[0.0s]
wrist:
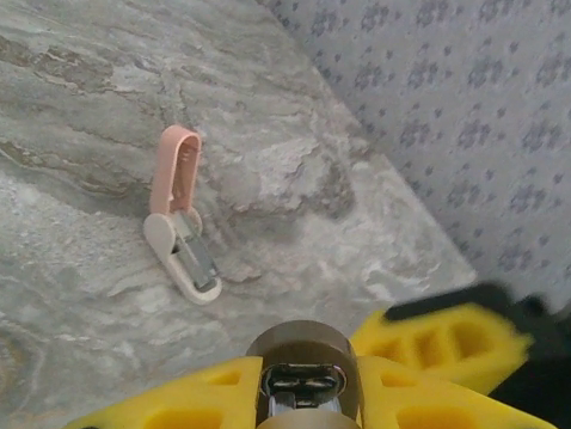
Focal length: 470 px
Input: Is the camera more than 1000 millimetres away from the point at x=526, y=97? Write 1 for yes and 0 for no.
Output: 0
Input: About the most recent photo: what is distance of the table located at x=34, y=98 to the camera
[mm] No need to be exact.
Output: approx. 317 millimetres
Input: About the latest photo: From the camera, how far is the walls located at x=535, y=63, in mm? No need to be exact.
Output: approx. 582 millimetres
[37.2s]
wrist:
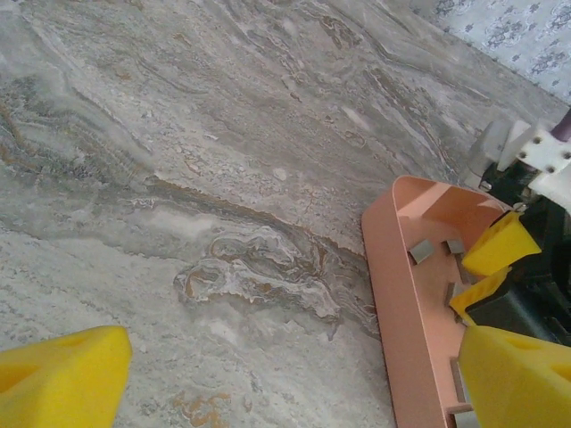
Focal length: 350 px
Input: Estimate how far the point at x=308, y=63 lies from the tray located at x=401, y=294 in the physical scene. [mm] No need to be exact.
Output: approx. 224 millimetres
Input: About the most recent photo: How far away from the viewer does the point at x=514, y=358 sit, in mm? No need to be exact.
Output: approx. 71 millimetres
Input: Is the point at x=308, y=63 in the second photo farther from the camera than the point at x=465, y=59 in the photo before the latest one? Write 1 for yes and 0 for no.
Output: 0
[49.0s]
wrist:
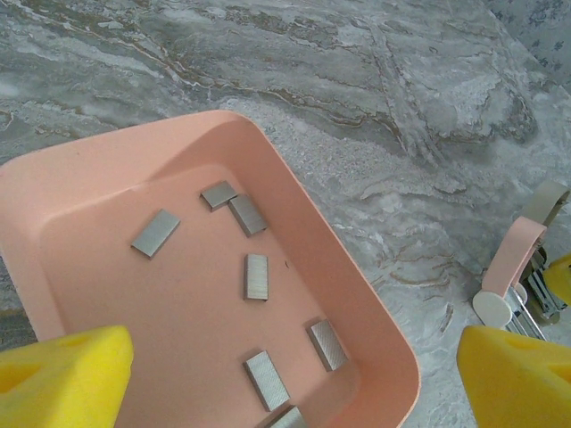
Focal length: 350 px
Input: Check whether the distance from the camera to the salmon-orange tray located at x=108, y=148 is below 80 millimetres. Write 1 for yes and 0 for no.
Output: 0
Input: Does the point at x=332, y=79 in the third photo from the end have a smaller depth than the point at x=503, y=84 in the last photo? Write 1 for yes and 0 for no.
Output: 0
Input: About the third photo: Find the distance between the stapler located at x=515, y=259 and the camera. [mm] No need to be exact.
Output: approx. 220 millimetres
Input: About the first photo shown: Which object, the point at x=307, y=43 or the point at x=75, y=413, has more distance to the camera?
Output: the point at x=307, y=43
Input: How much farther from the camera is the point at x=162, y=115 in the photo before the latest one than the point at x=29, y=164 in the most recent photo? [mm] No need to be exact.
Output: 80 millimetres
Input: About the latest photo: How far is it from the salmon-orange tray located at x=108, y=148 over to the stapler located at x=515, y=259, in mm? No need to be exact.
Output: approx. 244 millimetres
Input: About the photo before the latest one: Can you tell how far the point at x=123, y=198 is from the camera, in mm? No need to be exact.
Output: approx. 192 millimetres
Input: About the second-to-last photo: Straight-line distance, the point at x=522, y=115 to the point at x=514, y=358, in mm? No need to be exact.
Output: approx. 575 millimetres
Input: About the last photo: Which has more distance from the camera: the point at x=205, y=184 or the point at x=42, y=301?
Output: the point at x=205, y=184
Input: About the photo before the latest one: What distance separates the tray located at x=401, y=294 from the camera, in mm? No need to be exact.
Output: approx. 214 millimetres
